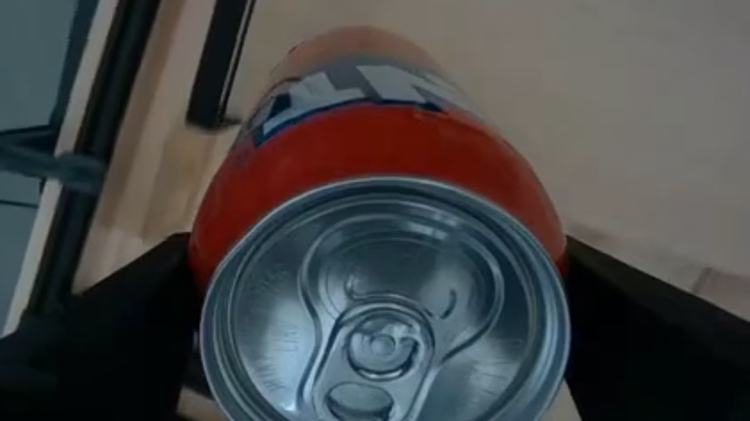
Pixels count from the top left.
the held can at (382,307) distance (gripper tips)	0.7 inches
